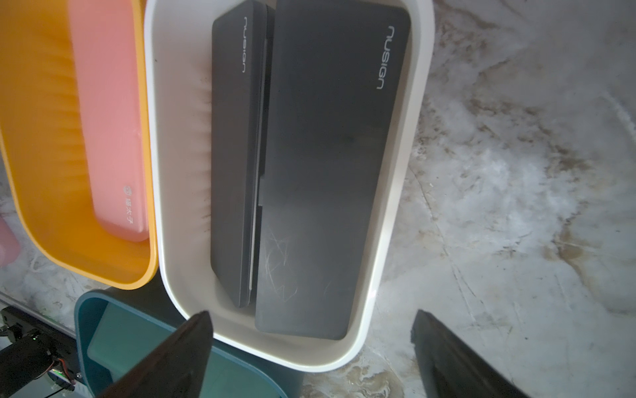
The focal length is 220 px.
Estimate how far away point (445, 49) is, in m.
0.153
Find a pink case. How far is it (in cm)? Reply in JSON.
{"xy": [100, 20], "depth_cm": 18.8}
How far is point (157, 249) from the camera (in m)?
0.174
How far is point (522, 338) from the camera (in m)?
0.183
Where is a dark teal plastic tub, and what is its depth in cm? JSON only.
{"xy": [235, 372], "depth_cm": 19.8}
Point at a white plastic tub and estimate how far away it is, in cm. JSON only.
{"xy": [180, 21], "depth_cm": 14.3}
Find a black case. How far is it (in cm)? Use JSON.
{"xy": [339, 42], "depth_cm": 11.3}
